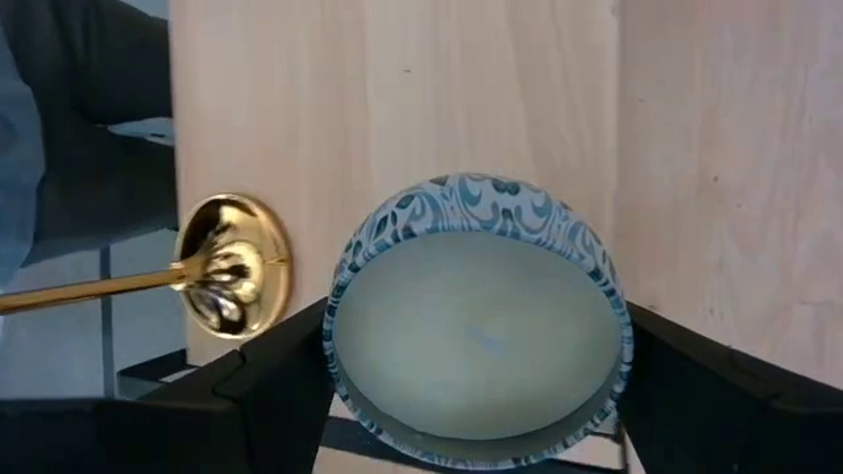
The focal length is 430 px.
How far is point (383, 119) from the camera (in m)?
0.16
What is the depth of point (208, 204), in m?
0.19
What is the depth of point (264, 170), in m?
0.19
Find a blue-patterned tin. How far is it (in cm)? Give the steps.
Location: (477, 323)
Opposite edges: (329, 364), (617, 284)
Size in pixels = √((617 − 329)² + (364 − 284)²) = 299 px
Real size ≈ 5.8 cm
Distance from the camera = focal length × real size ÷ size in pixels = 430 × 5.8 ÷ 299 = 8.3 cm
